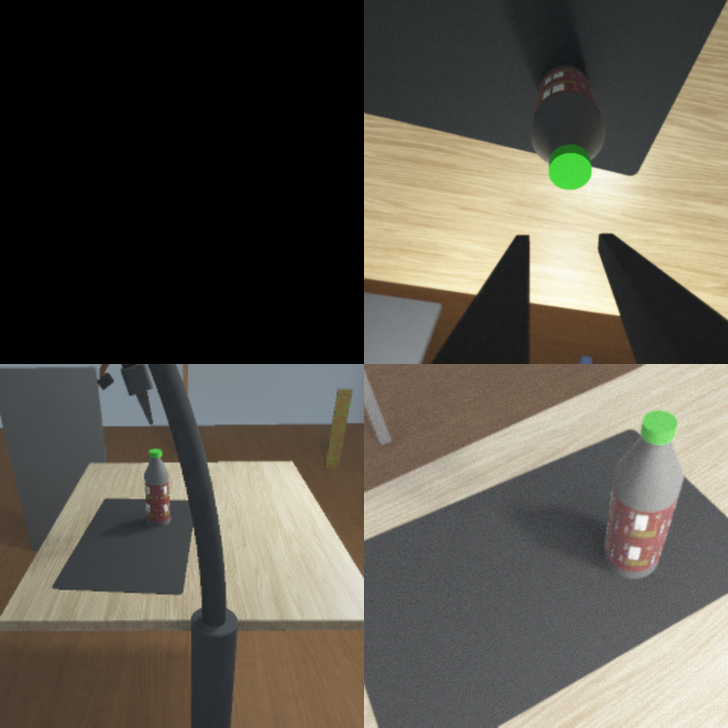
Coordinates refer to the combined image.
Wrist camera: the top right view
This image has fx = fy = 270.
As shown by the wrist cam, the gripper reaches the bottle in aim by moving up.
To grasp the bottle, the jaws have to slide right.
